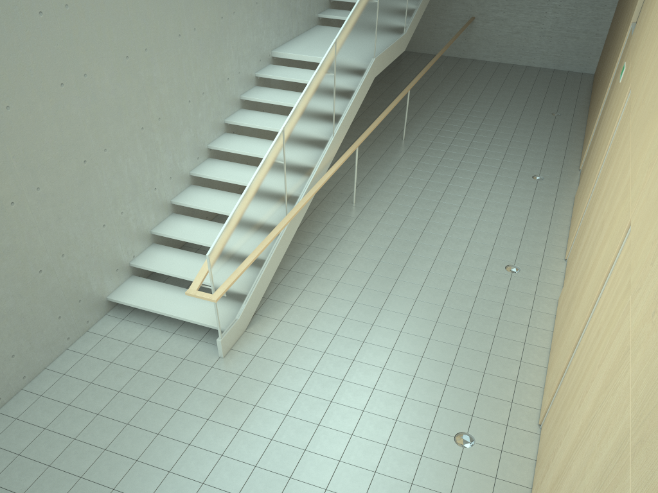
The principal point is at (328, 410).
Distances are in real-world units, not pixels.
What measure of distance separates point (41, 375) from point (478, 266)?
519cm

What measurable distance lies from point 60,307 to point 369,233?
159 inches

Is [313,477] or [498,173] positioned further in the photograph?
[498,173]

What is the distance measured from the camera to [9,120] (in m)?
4.37

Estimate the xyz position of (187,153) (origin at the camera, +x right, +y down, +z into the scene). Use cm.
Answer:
(-173, -314, 669)

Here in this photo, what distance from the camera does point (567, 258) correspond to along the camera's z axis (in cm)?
702

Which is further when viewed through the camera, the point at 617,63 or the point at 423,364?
the point at 617,63

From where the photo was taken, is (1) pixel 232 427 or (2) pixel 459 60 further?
(2) pixel 459 60

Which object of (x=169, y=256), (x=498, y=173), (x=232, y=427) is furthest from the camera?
(x=498, y=173)

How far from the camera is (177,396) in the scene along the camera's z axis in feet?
17.1

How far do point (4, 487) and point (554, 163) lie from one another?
9347 millimetres

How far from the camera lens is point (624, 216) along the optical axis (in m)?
3.81

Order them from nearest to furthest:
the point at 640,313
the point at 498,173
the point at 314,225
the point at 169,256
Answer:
the point at 640,313, the point at 169,256, the point at 314,225, the point at 498,173

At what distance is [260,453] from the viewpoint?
4757 millimetres

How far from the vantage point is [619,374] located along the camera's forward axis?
8.85 feet

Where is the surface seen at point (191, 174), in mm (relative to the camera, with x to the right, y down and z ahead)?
(-1717, -2950, 6832)

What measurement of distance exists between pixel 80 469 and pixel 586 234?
537 centimetres

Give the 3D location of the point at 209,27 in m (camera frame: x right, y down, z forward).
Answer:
(-1.41, -4.48, 6.41)

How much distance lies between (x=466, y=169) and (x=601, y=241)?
16.8ft

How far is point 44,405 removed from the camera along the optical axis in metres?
5.10

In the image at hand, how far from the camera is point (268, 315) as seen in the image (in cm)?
613

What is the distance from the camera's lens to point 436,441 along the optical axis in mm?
4886

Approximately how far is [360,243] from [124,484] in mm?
4477
